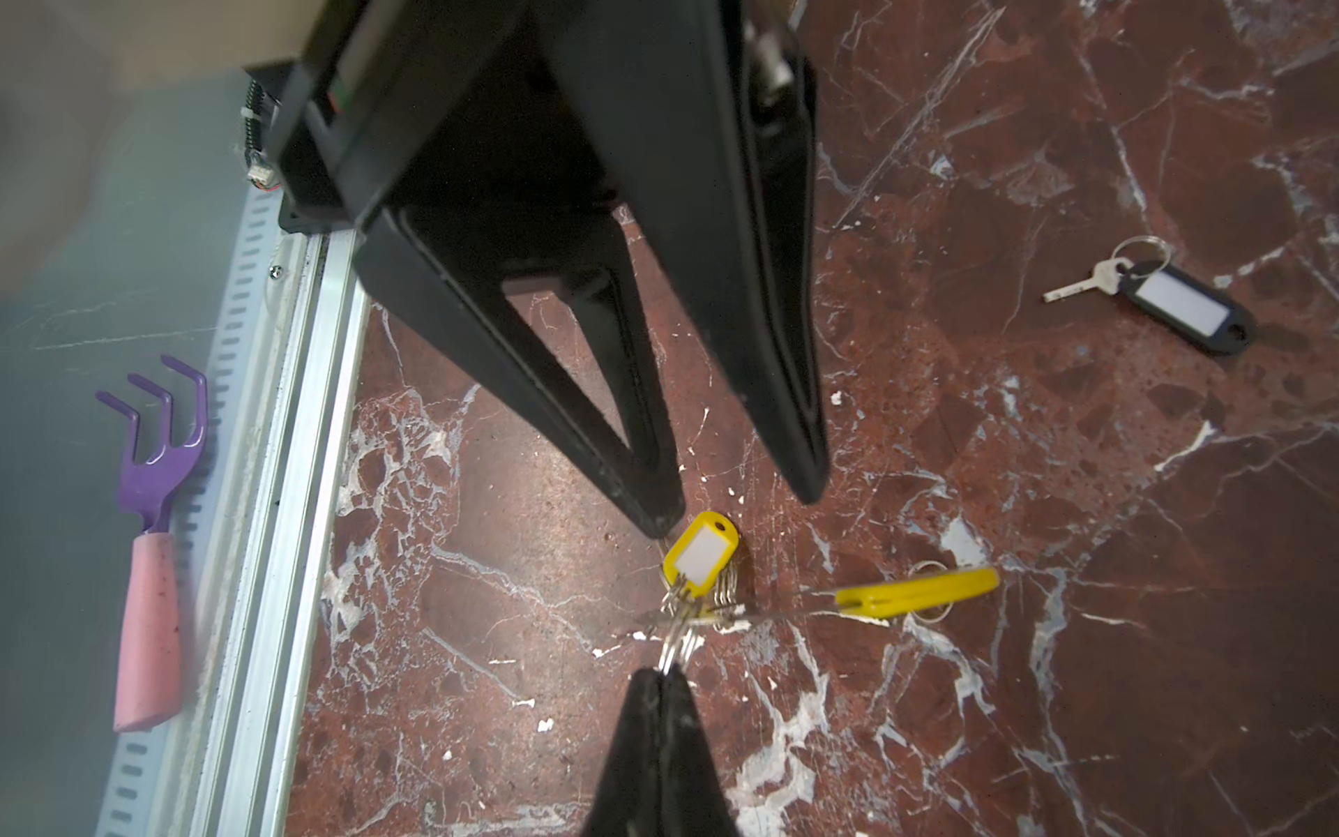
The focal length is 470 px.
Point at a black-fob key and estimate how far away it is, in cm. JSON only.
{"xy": [1192, 306], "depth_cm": 19.6}
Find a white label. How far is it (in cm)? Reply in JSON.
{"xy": [699, 556], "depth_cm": 21.3}
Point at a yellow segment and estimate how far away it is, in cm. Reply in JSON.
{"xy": [927, 591], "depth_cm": 19.5}
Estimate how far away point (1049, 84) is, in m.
0.233
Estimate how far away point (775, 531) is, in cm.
22.1
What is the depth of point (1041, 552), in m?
0.193
